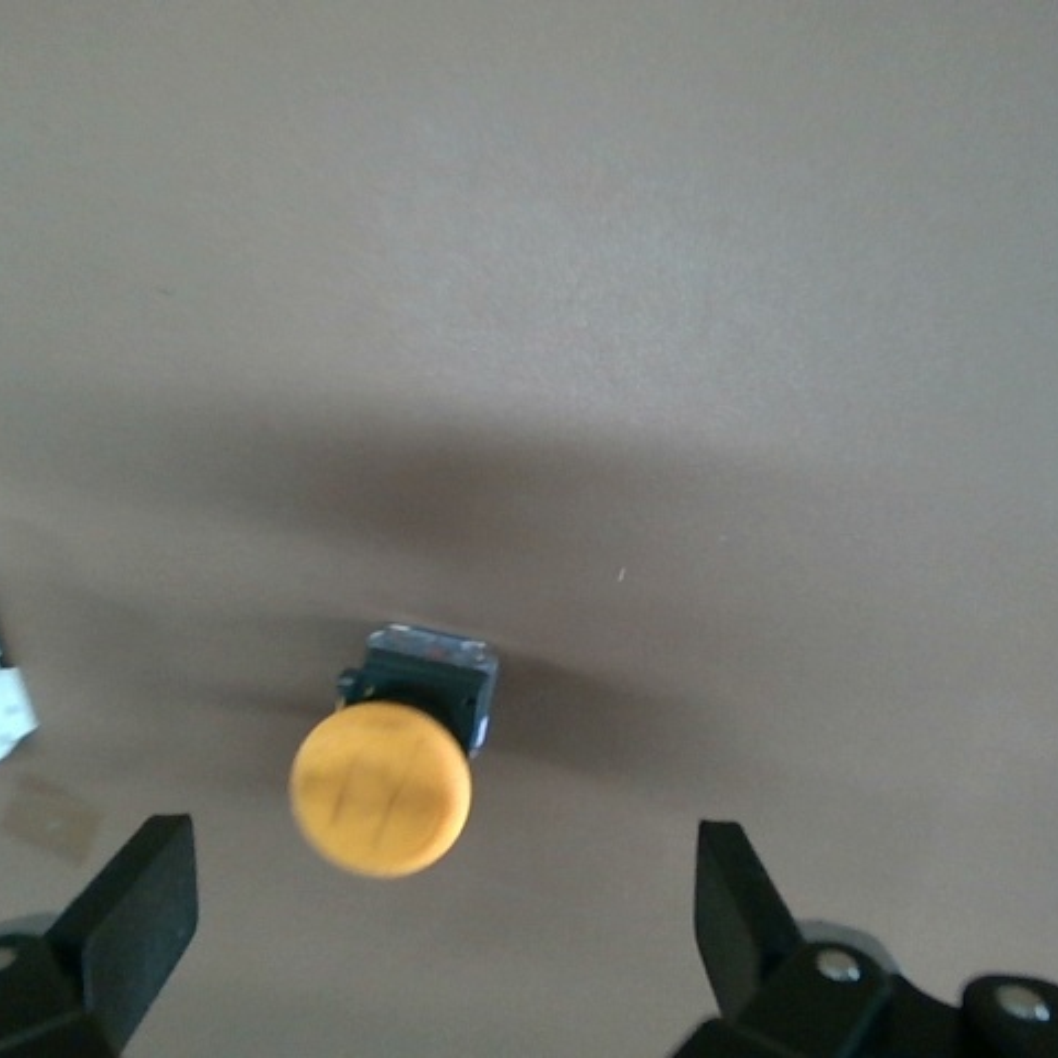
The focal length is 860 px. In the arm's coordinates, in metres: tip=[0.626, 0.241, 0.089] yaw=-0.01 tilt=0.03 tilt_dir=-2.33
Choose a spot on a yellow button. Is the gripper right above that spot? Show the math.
Yellow button: at (380, 776)
Spot straight below the gripper: (459, 806)
Error right in the image ≈ -0.016 m
Error up in the image ≈ 0.006 m
Image right, in the arm's axes = (cos(yaw), sin(yaw)) = (cos(-0.01), sin(-0.01)) = (1.000, -0.010)
Image up, in the arm's axes = (-sin(yaw), cos(yaw)) = (0.010, 1.000)
Move = error right × image right + error up × image up = -0.016 × (1.000, -0.010) + 0.006 × (0.010, 1.000) = (-0.016, 0.006) m
Goal = tip + move = (0.626, 0.241) + (-0.016, 0.006) = (0.610, 0.247) m
Distance to move = √((-0.016)² + 0.006²) = 0.017 m
Lined up (within 0.02 m)? 0.017 < 0.02, so yes
